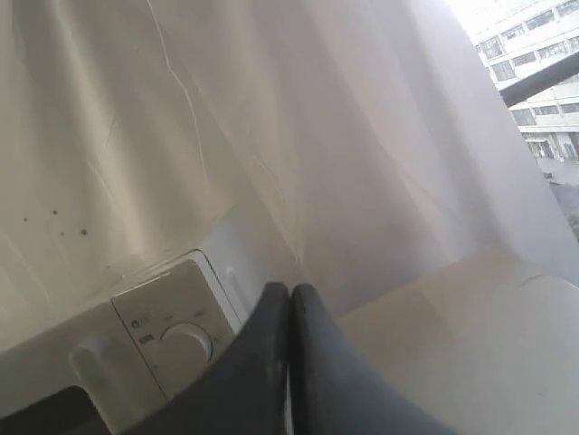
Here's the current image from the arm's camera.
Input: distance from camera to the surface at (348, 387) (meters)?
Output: 0.072 m
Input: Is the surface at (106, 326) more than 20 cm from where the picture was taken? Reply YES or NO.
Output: YES
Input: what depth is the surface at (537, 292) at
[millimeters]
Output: 604 mm
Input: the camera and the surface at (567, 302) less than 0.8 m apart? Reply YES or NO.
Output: YES
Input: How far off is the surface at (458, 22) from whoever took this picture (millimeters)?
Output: 837 mm
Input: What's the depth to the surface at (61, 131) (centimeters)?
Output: 84.2 cm
